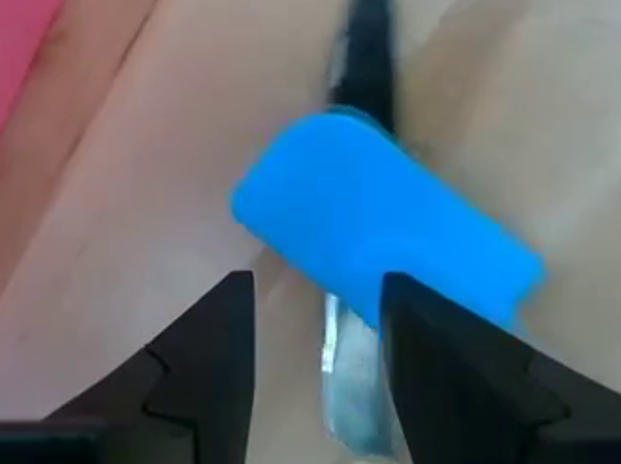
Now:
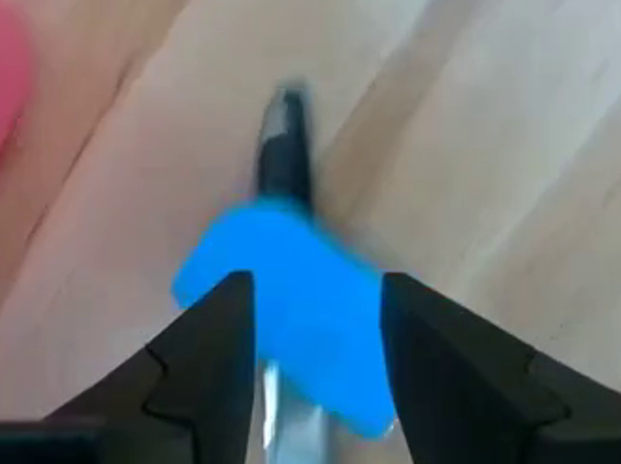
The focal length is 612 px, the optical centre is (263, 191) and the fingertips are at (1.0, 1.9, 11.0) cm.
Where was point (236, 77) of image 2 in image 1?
out of view
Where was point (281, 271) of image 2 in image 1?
[354, 190]
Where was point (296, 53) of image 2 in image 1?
out of view
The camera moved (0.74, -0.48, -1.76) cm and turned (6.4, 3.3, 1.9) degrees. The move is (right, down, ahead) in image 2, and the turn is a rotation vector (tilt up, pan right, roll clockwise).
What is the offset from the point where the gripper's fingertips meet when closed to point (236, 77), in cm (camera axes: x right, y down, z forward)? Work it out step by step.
Match in image 1: out of view, so can't triangulate
Depth by eye ≈ 13.8 cm
Right of the camera = (x − centre x) × depth / focal length = (236 − 263) × 13.8 / 612 = -0.6 cm
Down from the camera = (y − centre y) × depth / focal length = (77 − 191) × 13.8 / 612 = -2.6 cm
Offset = (right, down, depth) − fingertips = (-0.6, -2.6, 13.8) − (1.0, 1.9, 11.0) = (-1.6, -4.5, 2.8) cm
Would closing now pinch that exact spot? no
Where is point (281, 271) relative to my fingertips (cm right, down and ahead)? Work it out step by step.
Match in image 1: (354, 190)
Lens distortion: small
With the camera's turn undone = (354, 190) rotated by (-6.4, -3.3, -1.9) degrees = (320, 256)
Disparity in x = 320 − 281 = 39 px
Pixels from centre = 320 − 263 = 57 px
Depth = (focal length × move right − pixels from centre × move ahead) / disparity = (612 × 0.74 − 57 × (-1.76)) / 39 = (452.88 − (-100.32)) / 39 = 553.2 / 39 = 14.2 cm
Right of the camera = (x − centre x) × depth / focal length = (281 − 263) × 14.2 / 612 = 0.4 cm
Down from the camera = (y − centre y) × depth / focal length = (271 − 191) × 14.2 / 612 = 1.9 cm
Offset = (right, down, depth) − fingertips = (0.4, 1.9, 14.2) − (1.0, 1.9, 11.0) = (-0.6, 0.0, 3.2) cm
Would closing now pinch that exact spot? no
